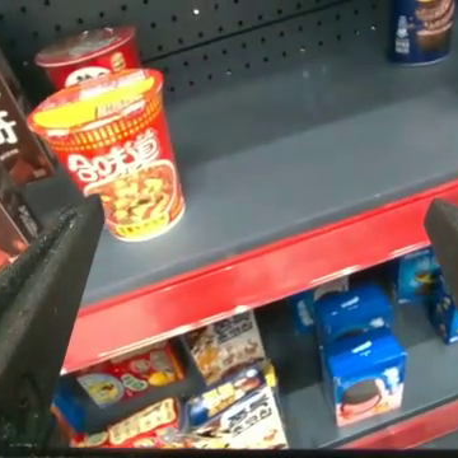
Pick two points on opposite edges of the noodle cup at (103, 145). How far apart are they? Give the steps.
Real span: about 11.5 cm
Opposite edges: (92, 80), (119, 238)
Span in pixels = sqrt((119 - 92)^2 + (238 - 80)^2) = 160 px
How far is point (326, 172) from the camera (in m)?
0.35
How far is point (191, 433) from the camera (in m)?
0.47
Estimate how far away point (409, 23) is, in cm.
42.9
